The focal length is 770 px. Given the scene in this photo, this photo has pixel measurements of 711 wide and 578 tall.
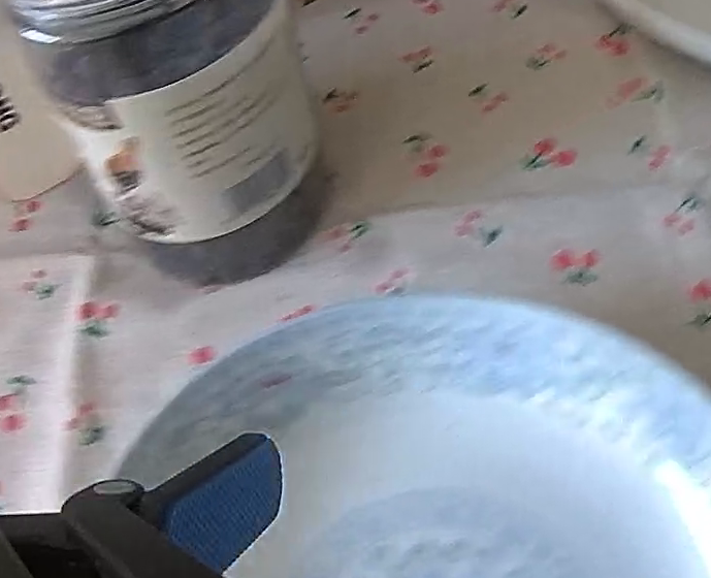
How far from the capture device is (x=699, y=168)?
0.788ft

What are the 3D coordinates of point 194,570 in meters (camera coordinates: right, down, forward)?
(-0.019, 0.031, 0.081)

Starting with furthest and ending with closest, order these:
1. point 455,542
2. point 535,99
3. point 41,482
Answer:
point 535,99 → point 41,482 → point 455,542

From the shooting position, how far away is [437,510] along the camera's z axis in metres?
0.19

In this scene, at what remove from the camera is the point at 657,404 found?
0.18 metres

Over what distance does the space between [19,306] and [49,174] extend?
4.8 centimetres

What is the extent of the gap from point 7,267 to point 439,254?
0.16m

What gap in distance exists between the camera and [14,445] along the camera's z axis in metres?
0.22

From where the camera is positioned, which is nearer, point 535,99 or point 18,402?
point 18,402

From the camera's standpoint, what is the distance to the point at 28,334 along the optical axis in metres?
0.24

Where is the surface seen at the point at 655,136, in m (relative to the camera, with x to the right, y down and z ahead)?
(0.103, -0.053, 0.249)

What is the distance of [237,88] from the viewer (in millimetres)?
185

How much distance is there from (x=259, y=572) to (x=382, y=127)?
0.509 ft

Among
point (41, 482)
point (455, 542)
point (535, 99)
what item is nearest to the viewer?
point (455, 542)

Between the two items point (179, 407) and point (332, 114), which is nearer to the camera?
point (179, 407)

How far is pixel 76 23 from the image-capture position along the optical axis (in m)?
0.16

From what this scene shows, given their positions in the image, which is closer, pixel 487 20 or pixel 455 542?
pixel 455 542

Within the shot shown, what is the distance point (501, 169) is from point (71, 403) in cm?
15.9

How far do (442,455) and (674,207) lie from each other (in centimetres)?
11.1

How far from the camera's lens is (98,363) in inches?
9.21

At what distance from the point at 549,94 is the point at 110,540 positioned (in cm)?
22.8

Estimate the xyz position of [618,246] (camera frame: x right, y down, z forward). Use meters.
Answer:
(0.081, -0.013, 0.228)

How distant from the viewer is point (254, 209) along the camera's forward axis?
22.0 centimetres
